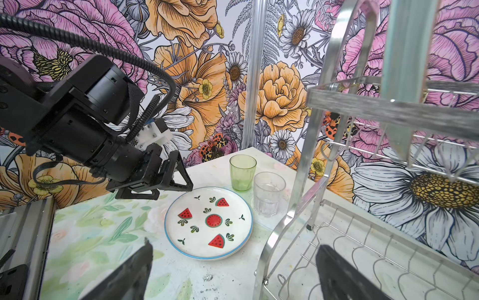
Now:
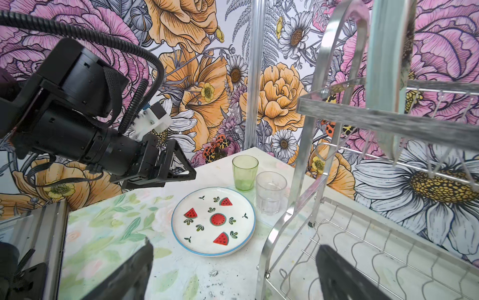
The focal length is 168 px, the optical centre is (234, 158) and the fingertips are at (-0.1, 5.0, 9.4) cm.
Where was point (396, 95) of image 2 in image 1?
[421, 87]
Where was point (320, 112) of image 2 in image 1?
[334, 104]
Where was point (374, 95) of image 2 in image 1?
[392, 89]
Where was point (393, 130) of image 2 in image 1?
[423, 125]
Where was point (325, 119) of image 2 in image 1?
[338, 113]
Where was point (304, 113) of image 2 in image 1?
[316, 106]
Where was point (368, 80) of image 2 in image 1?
[385, 73]
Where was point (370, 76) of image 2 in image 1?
[388, 66]
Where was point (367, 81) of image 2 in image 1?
[384, 75]
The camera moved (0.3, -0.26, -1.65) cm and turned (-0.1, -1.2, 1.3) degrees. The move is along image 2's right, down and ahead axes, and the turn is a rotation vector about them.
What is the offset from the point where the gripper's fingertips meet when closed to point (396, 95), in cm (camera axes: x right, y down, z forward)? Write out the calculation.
In image 1: (421, 87)
Lens distortion: small
Corrected for the turn = (421, 87) rotated by (0.1, 1.2, -1.3) degrees = (427, 81)
Disparity in x = 427 - 396 = 31 px
Pixels from centre = 427 - 234 = 193 px
Depth = (focal length * move right - pixels from centre * move ahead) / disparity = (168 * 0.3 - 193 * (-1.65)) / 31 = (50.4 - (-318.45)) / 31 = 368.85 / 31 = 11.9 cm
Right of the camera ~ 11.4 cm
Down from the camera ~ -4.2 cm
From the fingertips = (right, down, depth) - fingertips = (11.4, -4.2, 11.9) - (-0.1, 5.0, 9.4) = (11.5, -9.2, 2.5) cm
Between the fingers? no
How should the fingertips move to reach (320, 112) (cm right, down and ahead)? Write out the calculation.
In image 1: (334, 104)
Lens distortion: small
Corrected for the turn = (334, 104) rotated by (0.1, 1.2, -1.3) degrees = (338, 101)
Disparity in x = 338 - 320 = 18 px
Pixels from centre = 338 - 234 = 104 px
Depth = (focal length * move right - pixels from centre * move ahead) / disparity = (168 * 0.3 - 104 * (-1.65)) / 18 = (50.4 - (-171.6)) / 18 = 222 / 18 = 12.3 cm
Right of the camera ~ 6.3 cm
Down from the camera ~ -3.2 cm
From the fingertips = (right, down, depth) - fingertips = (6.3, -3.2, 12.3) - (-0.1, 5.0, 9.4) = (6.4, -8.2, 2.9) cm
Between the fingers? no
